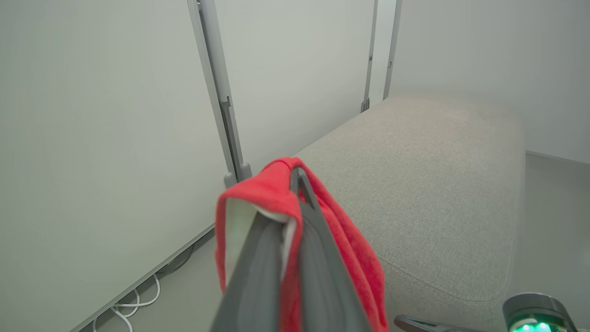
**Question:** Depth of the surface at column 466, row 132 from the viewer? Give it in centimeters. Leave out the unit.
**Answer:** 69.7

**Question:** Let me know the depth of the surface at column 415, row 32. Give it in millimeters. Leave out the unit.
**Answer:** 1169

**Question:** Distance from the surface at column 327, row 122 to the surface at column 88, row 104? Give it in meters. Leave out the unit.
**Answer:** 1.017

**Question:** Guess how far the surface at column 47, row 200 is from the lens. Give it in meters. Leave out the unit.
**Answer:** 0.446

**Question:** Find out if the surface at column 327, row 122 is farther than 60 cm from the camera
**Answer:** yes

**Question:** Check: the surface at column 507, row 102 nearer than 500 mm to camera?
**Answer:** no

